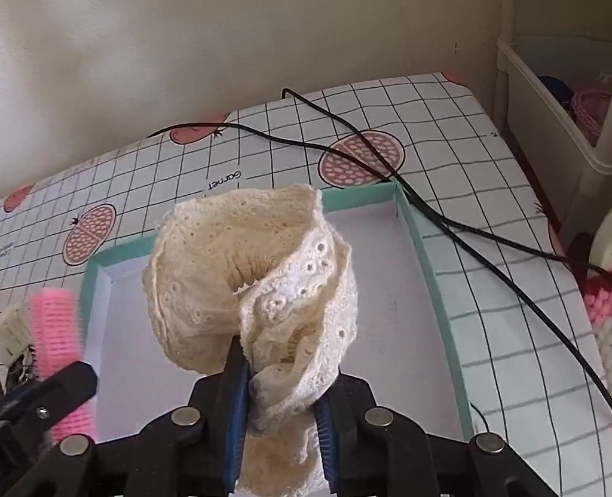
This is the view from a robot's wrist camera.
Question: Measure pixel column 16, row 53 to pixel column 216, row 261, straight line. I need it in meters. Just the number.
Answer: 0.458

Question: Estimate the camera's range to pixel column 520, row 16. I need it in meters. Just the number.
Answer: 0.295

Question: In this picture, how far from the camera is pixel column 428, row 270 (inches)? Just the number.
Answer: 7.5

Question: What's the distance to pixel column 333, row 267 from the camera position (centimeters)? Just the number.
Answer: 9.9

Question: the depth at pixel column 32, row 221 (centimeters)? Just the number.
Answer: 35.1

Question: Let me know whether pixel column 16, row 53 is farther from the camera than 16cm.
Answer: yes

